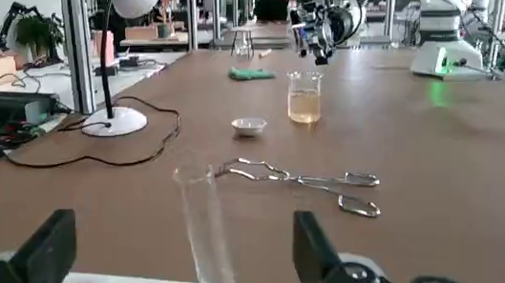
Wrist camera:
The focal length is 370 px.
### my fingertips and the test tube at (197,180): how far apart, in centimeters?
2.6 centimeters

